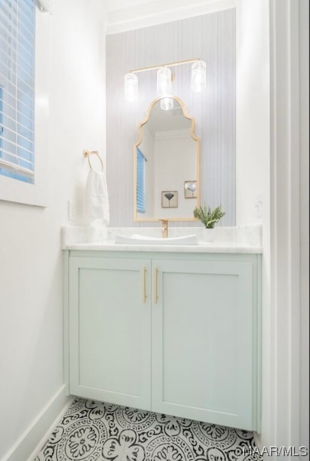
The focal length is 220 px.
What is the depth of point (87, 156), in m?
1.575
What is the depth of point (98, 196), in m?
1.494
